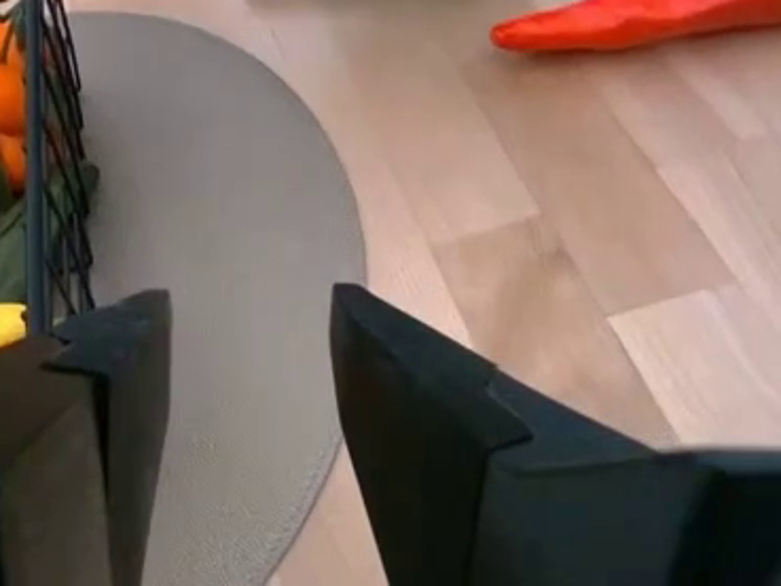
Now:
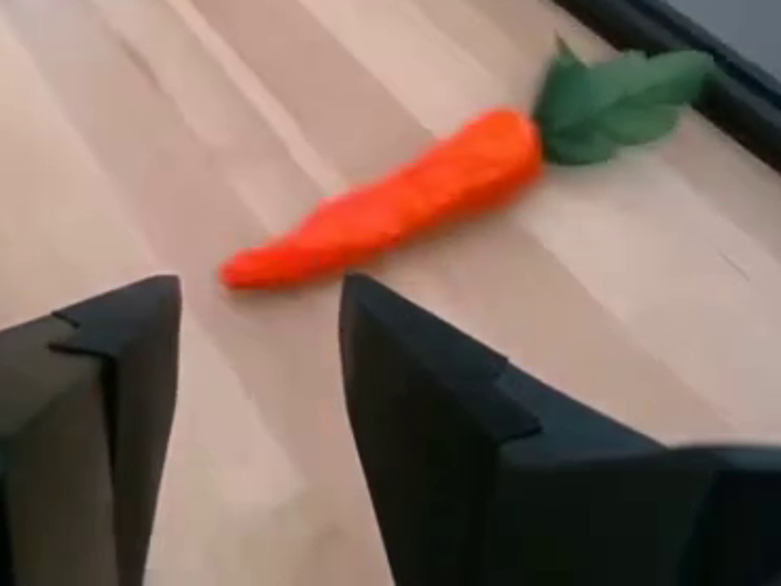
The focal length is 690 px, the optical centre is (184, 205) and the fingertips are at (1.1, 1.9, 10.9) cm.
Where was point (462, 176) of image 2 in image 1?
out of view
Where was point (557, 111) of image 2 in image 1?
out of view
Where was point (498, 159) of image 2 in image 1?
out of view
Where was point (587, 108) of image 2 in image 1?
out of view
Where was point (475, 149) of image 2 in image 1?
out of view
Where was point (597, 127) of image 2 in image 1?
out of view
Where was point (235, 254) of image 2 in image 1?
[510, 22]
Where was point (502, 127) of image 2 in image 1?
out of view
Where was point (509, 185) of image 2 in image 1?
out of view
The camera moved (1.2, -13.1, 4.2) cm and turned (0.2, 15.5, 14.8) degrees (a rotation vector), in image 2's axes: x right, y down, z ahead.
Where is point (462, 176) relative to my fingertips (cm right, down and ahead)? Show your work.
Same point in image 1: out of view, so can't triangulate
Estimated depth: about 28.1 cm
Right of the camera = (x - centre x) * depth / focal length = (462 - 184) * 28.1 / 690 = 11.3 cm
Down from the camera = (y - centre y) * depth / focal length = (176 - 205) * 28.1 / 690 = -1.2 cm
Offset = (right, down, depth) - fingertips = (11.3, -1.2, 28.1) - (1.1, 1.9, 10.9) = (10.2, -3.1, 17.2) cm
Is that point where the fingertips would close? no
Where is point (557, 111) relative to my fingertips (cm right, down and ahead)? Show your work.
Same point in image 1: out of view, so can't triangulate
Estimated depth: about 28.9 cm
Right of the camera: about 15.8 cm
Down from the camera: about -4.0 cm
Offset = (right, down, depth) - fingertips = (15.8, -4.0, 28.9) - (1.1, 1.9, 10.9) = (14.7, -5.9, 18.0) cm
Is that point where the fingertips would close? no
